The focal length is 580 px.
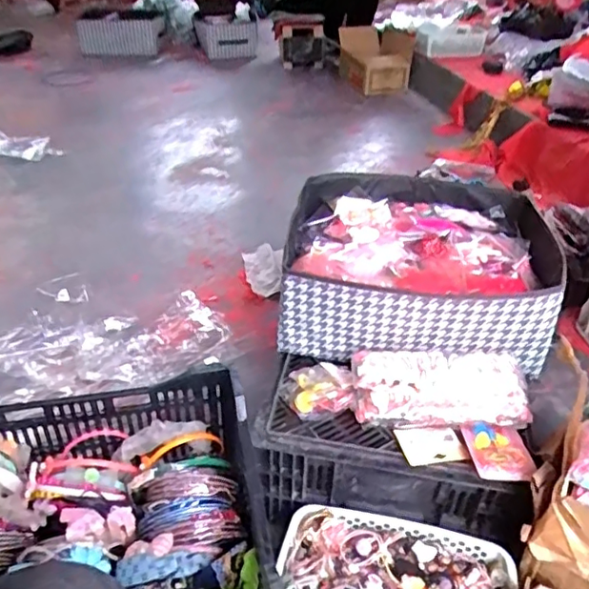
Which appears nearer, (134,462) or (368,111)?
(134,462)

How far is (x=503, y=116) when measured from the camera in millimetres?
1998

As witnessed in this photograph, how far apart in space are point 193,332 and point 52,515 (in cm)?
51.1

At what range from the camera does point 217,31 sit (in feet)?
8.91

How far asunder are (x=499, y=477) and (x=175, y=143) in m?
1.75

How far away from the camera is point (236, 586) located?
0.68m

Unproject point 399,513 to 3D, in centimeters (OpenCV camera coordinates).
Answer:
(15.3, 31.8, 85.0)

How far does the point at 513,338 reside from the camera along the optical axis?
0.84m

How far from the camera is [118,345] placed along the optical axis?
1.17 m

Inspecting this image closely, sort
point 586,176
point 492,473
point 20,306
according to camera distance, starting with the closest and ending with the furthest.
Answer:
1. point 492,473
2. point 20,306
3. point 586,176

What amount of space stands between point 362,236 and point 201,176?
1.09m

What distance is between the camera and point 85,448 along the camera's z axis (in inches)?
34.78

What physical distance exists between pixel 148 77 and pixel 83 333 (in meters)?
1.50

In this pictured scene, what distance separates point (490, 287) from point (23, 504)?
2.312 ft

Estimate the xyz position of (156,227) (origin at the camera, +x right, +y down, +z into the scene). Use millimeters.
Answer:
(-443, -216, 1876)

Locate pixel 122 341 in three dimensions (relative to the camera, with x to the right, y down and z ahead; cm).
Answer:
(-34.6, 9.5, 117.4)

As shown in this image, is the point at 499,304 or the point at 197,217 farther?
the point at 197,217

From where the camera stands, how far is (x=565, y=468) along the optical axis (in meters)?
0.67

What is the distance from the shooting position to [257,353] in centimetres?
120.0

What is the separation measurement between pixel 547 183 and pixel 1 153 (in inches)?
80.02

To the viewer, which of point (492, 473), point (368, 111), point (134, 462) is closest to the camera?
point (492, 473)

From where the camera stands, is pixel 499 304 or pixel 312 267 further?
pixel 312 267

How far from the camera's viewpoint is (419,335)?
84.1 cm
